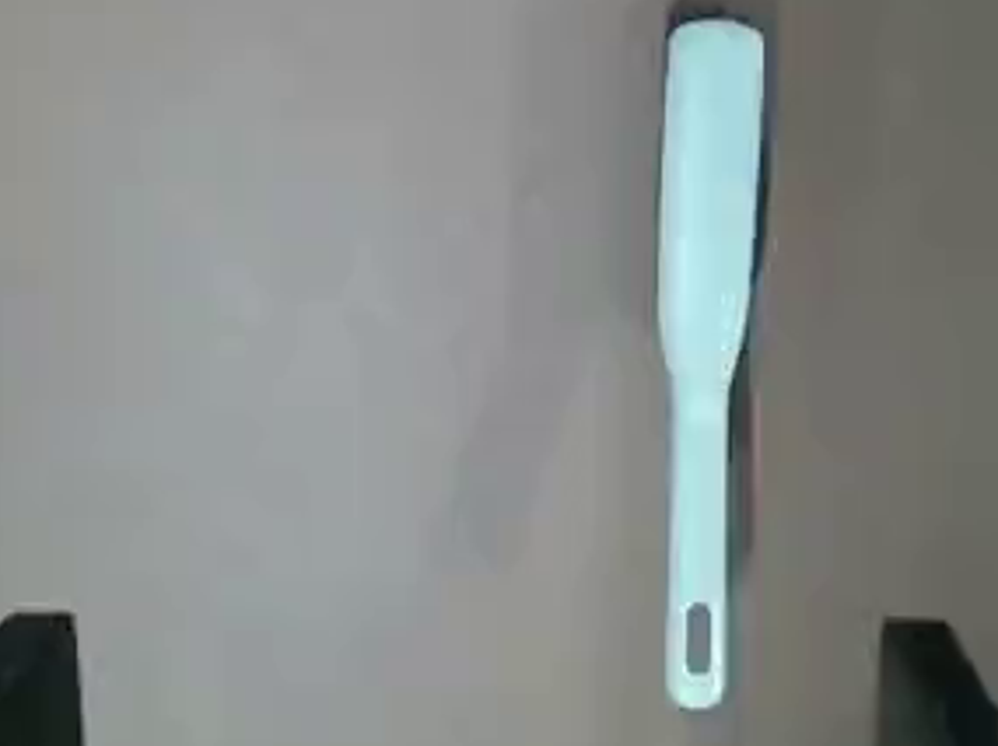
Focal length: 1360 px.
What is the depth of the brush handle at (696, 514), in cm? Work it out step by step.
Physical size ~ 12.6 cm
Edge pixels: (696, 390), (696, 709)
Size in the image = 709 - 390 = 319 px
Distance from the camera = focal length * physical size / size in the image = 1360 * 12.6 / 319 = 53.7 cm
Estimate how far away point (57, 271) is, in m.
0.608
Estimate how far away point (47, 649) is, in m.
0.132
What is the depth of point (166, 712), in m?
0.636
